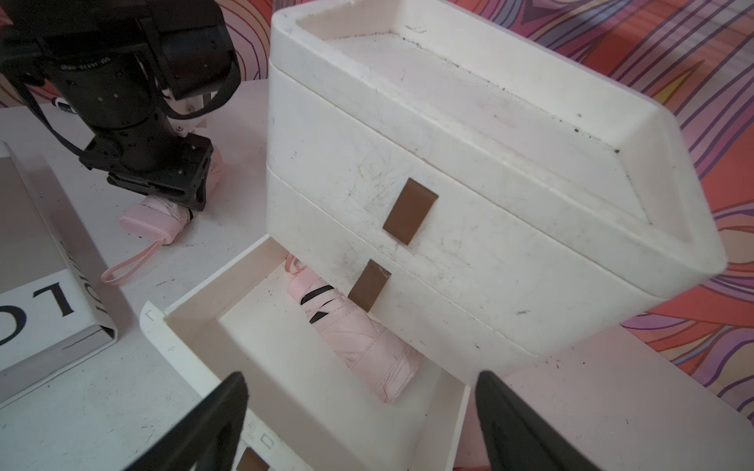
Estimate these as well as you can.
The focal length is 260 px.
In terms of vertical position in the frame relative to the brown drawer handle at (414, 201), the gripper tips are further down.
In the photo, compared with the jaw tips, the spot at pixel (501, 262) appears higher.
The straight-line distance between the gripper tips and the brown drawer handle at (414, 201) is 0.10 m.
